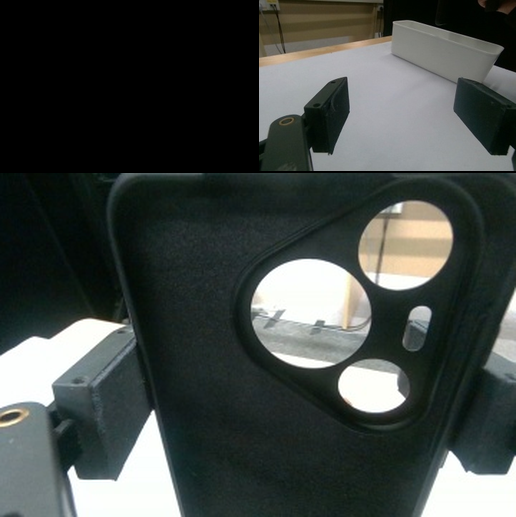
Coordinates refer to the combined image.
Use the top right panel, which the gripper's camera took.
Prompt: Checking: how far is the bin at (444, 53) from my camera right now? Give it in centimetres. Round it. Digits only.
Response: 37

Prompt: Please tell me how long the bin at (444, 53) is. Give it in centimetres. Round it. Digits only.
Response: 26

